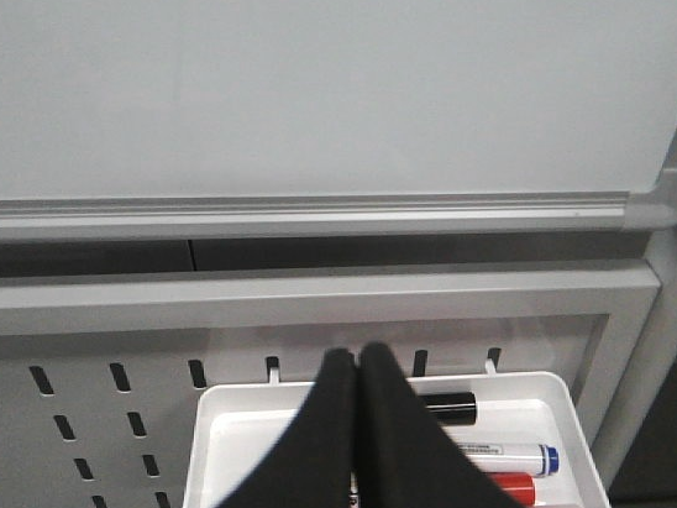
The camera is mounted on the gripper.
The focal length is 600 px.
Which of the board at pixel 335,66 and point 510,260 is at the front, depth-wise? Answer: The board at pixel 335,66.
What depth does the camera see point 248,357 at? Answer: About 325 mm.
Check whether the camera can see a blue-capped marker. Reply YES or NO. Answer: YES.
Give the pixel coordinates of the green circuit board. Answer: The camera can't see the green circuit board from here.
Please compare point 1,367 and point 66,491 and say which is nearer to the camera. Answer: Point 1,367.
